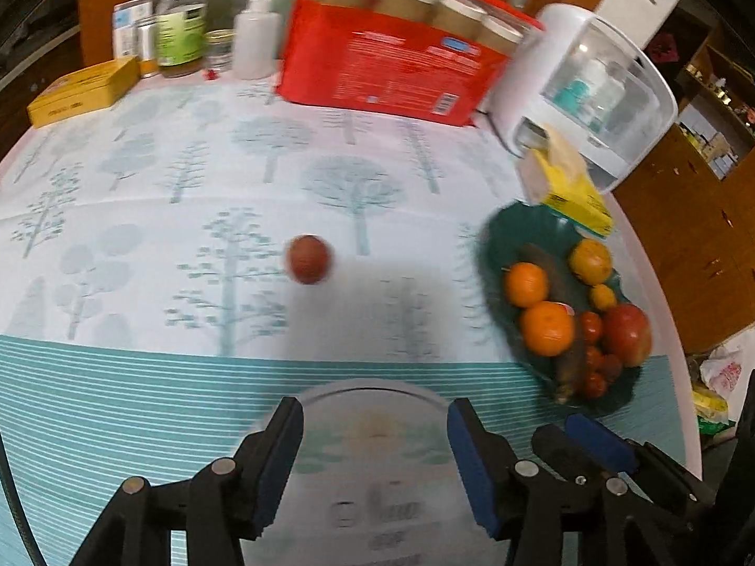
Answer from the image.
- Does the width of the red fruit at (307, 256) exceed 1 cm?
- Yes
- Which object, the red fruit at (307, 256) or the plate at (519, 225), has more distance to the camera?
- The plate
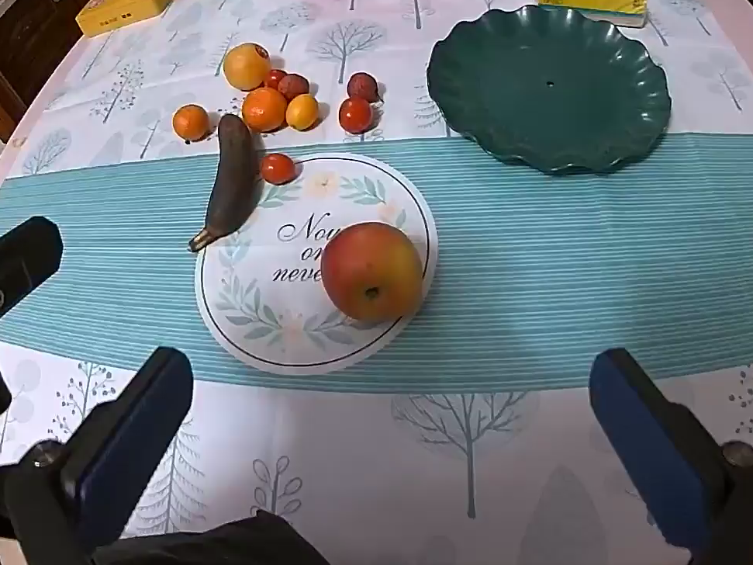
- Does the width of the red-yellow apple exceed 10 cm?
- No
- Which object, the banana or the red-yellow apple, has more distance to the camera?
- The banana
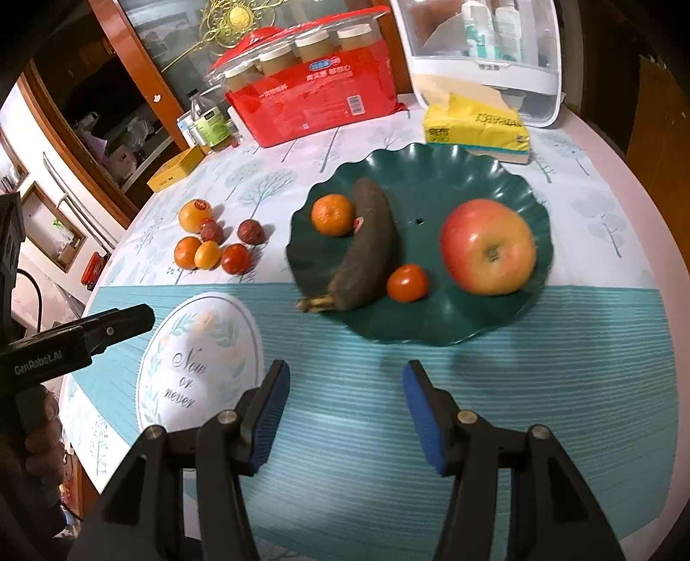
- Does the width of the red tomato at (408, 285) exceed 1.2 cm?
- Yes
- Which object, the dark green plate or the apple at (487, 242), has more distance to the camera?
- The dark green plate
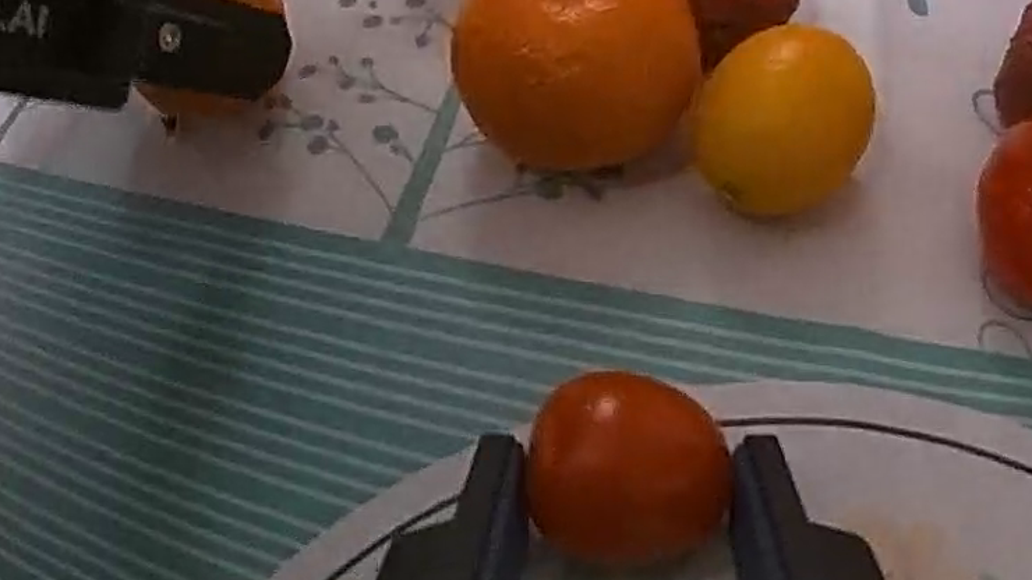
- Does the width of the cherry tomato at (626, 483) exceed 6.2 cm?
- No
